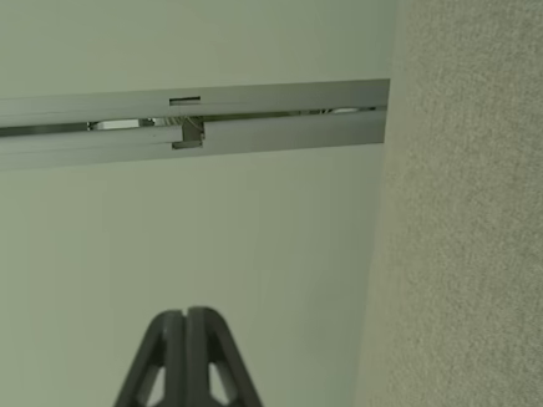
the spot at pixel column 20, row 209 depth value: 25.2 inches.
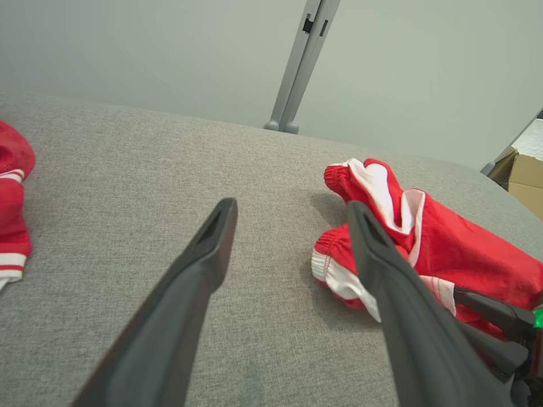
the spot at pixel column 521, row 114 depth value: 32.7 inches.
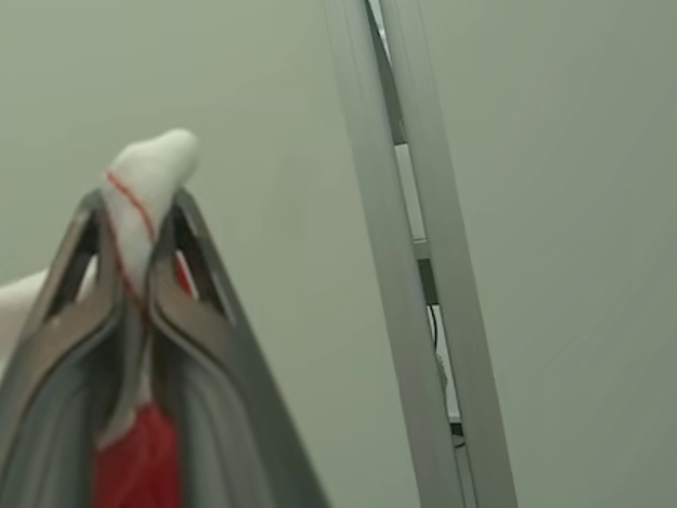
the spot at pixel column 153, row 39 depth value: 24.3 inches.
